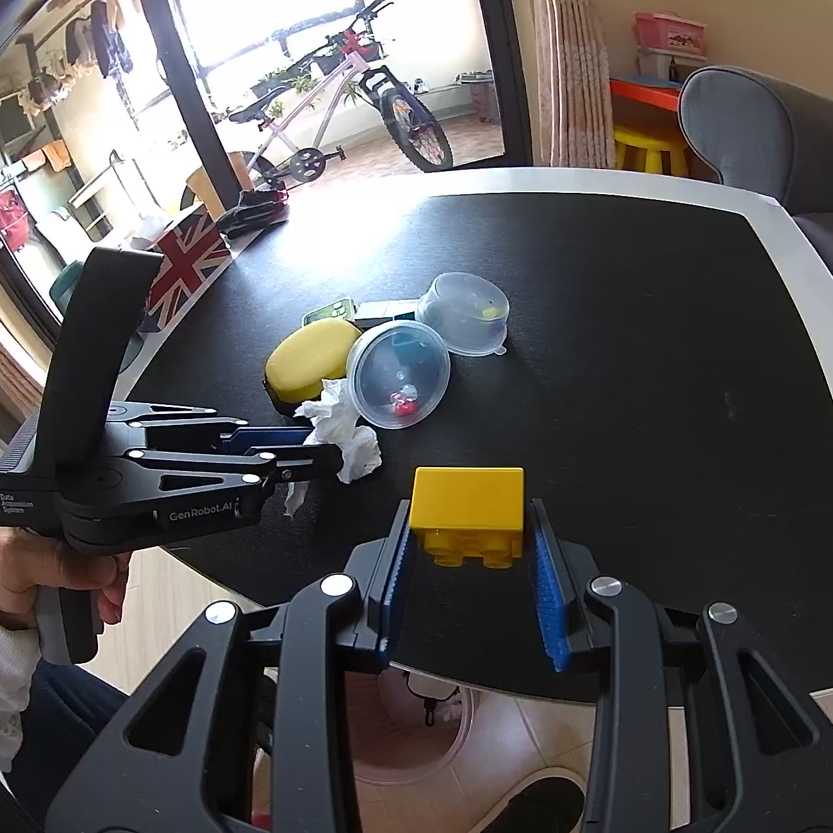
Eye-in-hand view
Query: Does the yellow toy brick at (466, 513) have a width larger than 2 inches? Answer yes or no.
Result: no
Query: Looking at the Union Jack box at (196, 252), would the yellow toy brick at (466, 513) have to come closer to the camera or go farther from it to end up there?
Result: farther
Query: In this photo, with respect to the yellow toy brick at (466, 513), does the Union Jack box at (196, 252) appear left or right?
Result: left
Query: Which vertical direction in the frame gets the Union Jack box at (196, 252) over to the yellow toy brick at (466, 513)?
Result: down
